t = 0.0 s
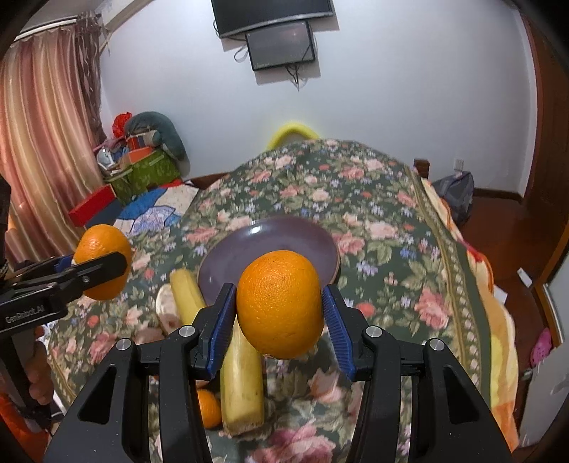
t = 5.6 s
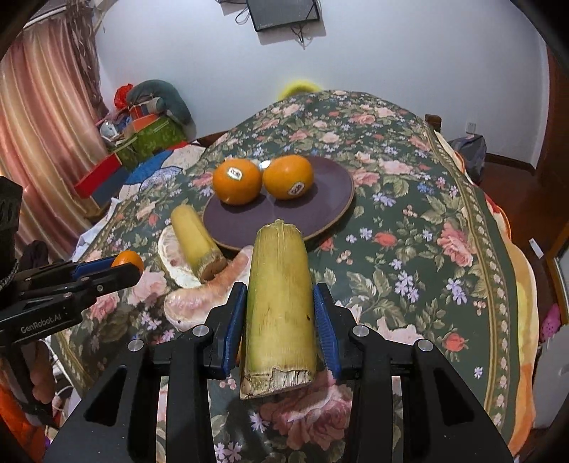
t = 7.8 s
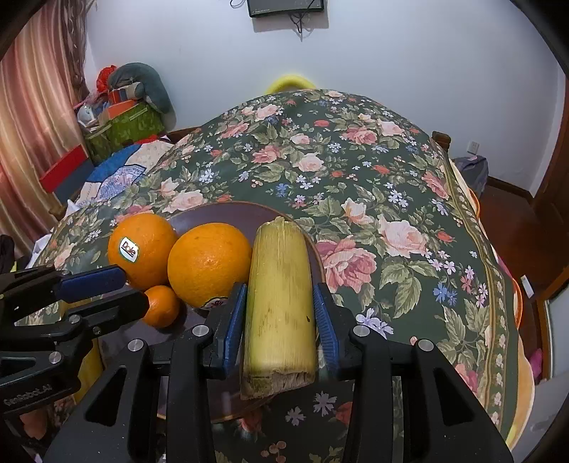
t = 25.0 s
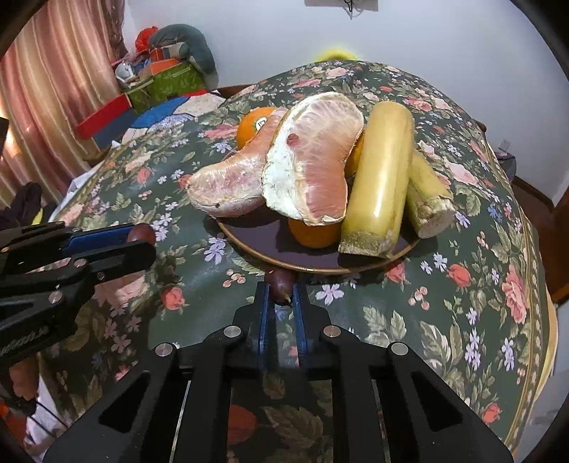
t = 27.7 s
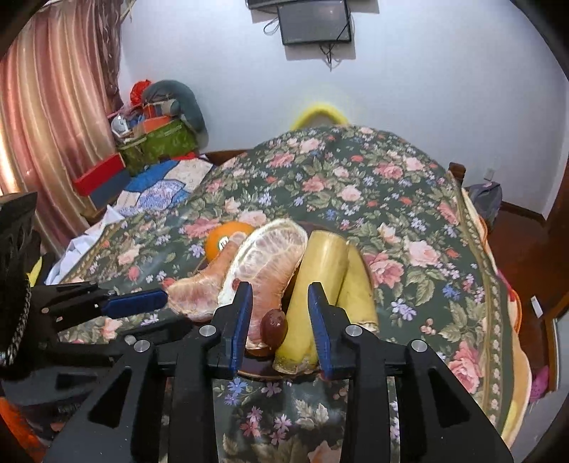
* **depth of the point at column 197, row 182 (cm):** 87
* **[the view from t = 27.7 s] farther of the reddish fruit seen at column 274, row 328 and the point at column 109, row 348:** reddish fruit seen at column 274, row 328
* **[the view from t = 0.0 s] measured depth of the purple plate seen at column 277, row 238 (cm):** 34
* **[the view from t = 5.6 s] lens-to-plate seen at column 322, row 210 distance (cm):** 24
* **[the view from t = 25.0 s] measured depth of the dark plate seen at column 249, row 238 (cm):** 15
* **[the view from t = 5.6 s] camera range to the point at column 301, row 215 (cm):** 25
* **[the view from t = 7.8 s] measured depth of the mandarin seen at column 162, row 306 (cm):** 13
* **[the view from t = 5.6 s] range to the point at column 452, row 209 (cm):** 21
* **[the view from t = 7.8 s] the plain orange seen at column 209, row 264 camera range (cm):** 13
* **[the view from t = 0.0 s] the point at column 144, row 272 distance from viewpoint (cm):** 31
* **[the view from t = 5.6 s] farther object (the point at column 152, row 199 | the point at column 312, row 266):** point at column 152, row 199
